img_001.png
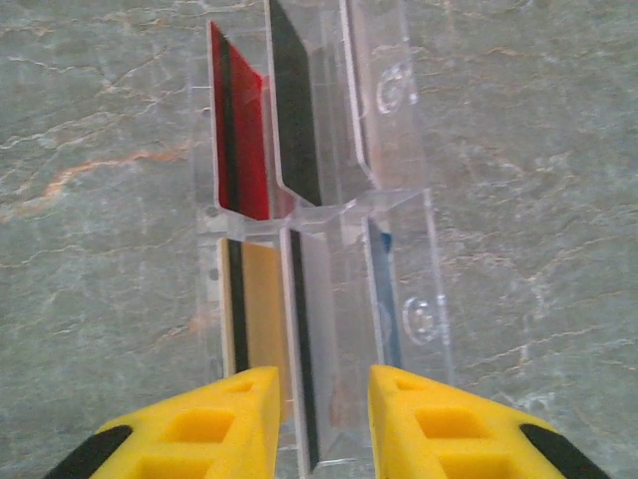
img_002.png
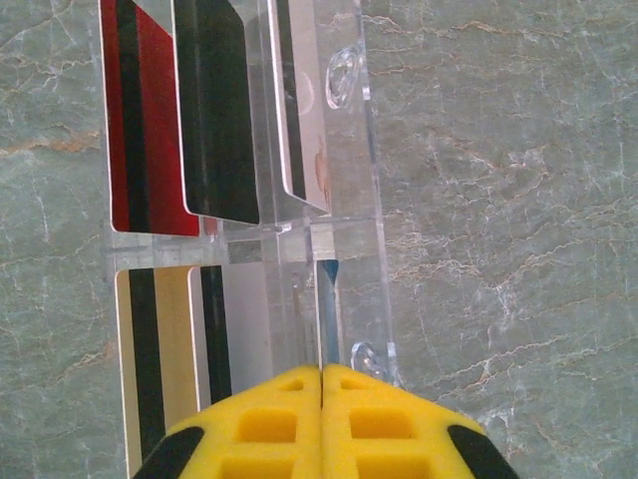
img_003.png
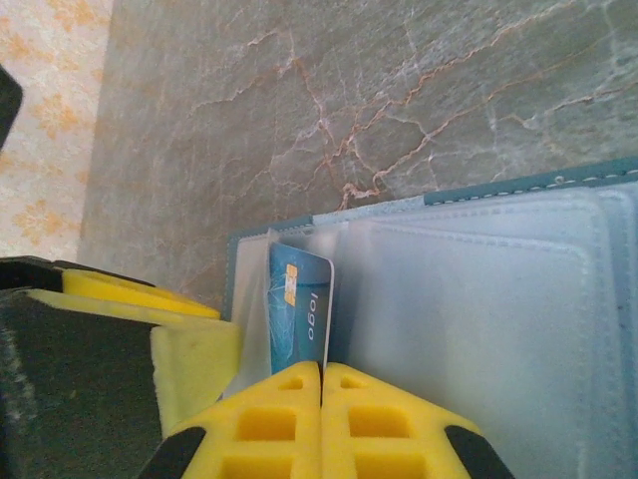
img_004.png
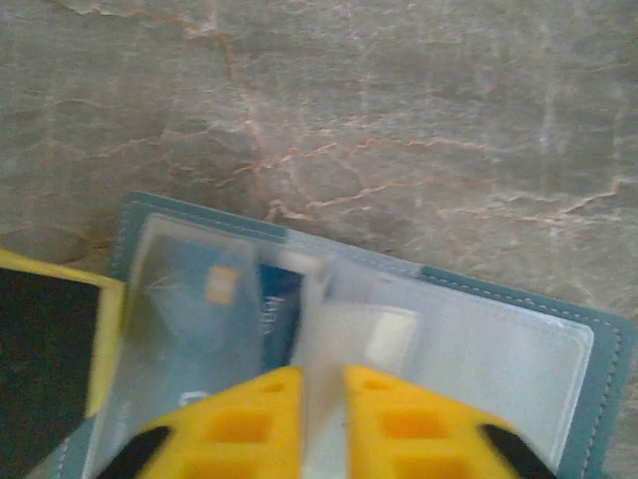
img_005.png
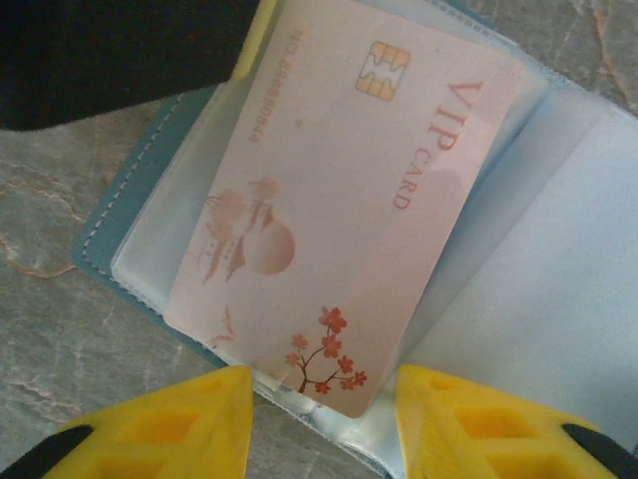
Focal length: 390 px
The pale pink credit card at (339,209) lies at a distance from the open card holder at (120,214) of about 6 centimetres.
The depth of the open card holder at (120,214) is 10 centimetres.
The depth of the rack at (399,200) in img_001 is 24 centimetres.
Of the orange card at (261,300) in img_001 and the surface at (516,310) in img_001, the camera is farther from the surface at (516,310) in img_001.
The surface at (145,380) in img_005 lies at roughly 11 centimetres from the camera.
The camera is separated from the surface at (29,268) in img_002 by 18 centimetres.
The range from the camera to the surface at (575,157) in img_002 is 25 centimetres.
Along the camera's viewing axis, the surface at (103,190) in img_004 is 13 centimetres out.
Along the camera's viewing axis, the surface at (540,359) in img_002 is 23 centimetres out.
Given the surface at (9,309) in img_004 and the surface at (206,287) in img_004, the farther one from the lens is the surface at (206,287) in img_004.
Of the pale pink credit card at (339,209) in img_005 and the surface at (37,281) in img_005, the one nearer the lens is the pale pink credit card at (339,209) in img_005.
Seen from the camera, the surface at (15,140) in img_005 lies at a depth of 11 centimetres.
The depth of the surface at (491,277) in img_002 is 23 centimetres.
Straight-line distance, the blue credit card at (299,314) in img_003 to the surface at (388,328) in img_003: 3 centimetres.
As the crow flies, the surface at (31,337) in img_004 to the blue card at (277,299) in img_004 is 6 centimetres.
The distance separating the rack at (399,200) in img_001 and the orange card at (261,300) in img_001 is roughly 10 centimetres.
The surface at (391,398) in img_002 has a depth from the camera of 7 centimetres.
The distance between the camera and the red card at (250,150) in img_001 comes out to 20 centimetres.
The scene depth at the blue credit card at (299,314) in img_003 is 11 centimetres.
